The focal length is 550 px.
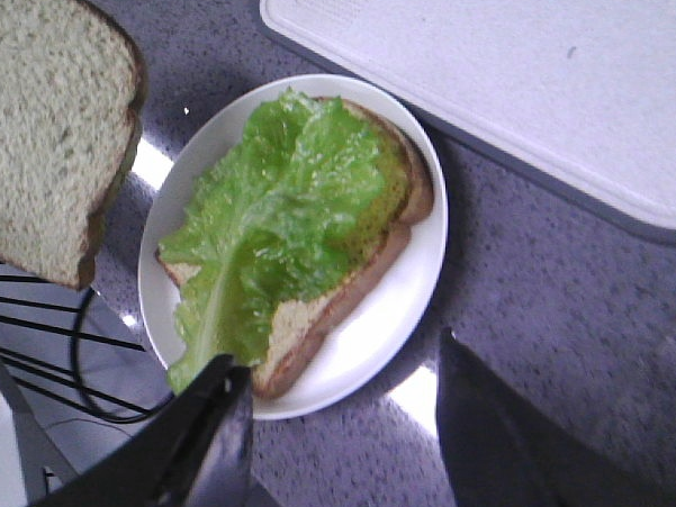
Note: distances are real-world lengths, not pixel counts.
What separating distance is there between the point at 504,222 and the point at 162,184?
0.20m

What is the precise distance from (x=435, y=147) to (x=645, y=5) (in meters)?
0.11

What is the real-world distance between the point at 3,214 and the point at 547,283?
10.33 inches

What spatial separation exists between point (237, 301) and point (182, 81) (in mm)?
188

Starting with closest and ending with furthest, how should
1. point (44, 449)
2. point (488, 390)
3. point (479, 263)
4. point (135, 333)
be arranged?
point (488, 390) → point (479, 263) → point (135, 333) → point (44, 449)

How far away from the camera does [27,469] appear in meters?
0.51

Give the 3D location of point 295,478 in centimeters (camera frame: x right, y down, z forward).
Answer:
(-2.0, 10.7, 26.9)

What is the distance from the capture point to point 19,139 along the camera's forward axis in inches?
10.51

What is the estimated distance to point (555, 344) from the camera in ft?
0.77

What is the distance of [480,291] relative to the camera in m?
0.25

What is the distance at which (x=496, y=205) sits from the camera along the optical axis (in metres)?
0.26

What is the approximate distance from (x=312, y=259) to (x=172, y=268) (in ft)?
0.33

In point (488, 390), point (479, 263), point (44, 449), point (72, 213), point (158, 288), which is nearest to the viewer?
point (488, 390)

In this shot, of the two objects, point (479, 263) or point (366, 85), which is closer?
point (479, 263)

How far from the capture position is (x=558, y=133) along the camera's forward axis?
0.25 meters

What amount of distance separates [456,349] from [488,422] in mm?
27

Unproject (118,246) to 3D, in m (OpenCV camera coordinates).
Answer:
(-0.145, -0.005, 0.365)

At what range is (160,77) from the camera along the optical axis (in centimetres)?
39.0

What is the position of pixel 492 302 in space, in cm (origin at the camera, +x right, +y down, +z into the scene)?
(6.8, 2.2, 24.9)

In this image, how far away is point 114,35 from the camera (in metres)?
0.26

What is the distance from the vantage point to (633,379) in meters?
0.22

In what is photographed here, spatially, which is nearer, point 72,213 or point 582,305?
point 582,305

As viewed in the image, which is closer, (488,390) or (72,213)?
(488,390)
